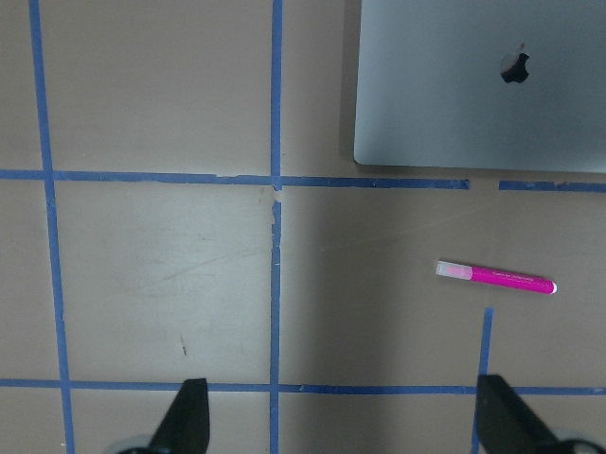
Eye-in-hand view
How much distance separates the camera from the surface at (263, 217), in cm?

Somewhere near 47.8 centimetres.

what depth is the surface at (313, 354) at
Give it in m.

0.507 metres from the camera.

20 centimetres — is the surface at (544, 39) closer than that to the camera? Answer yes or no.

No

